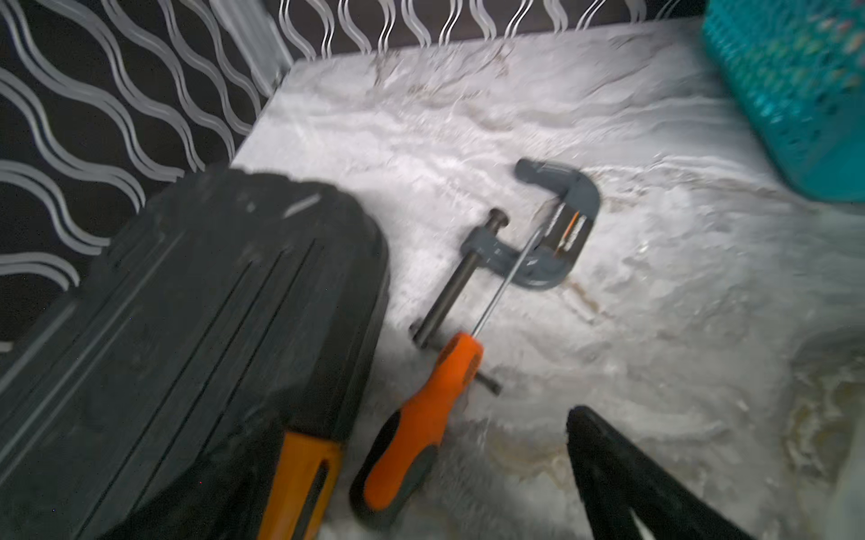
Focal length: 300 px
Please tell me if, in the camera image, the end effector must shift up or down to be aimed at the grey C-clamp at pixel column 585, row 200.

up

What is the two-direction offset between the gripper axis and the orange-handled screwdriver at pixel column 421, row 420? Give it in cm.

left: 0.3 / down: 3.0

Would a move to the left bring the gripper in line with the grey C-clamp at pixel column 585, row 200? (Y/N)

N.

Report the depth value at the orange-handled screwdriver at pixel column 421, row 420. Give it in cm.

13.0

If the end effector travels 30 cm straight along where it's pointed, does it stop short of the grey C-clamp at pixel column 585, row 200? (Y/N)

N.

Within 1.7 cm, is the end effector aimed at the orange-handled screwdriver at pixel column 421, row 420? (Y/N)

N.

